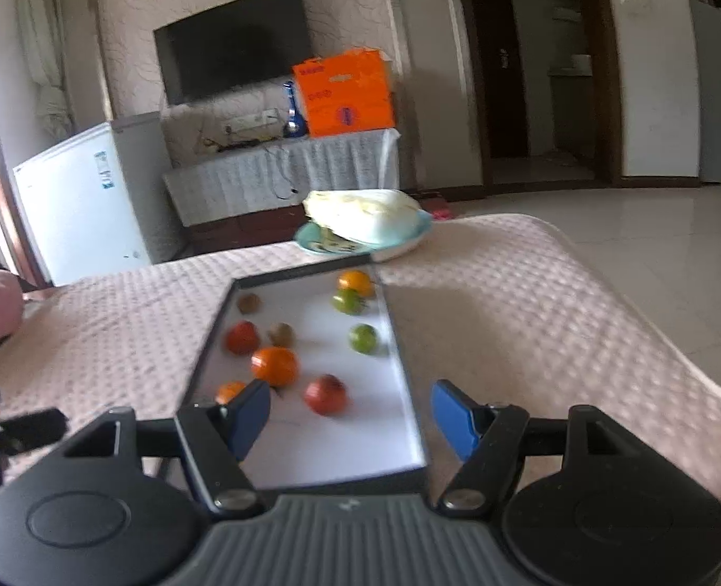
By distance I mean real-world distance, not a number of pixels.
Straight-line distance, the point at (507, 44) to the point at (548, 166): 118 centimetres.
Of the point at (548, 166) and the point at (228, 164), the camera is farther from the point at (548, 166).
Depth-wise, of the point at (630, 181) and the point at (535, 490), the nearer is the point at (535, 490).
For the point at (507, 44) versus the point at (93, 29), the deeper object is the point at (507, 44).
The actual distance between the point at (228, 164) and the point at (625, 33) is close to 255 centimetres.
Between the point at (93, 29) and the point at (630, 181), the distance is 378 centimetres.
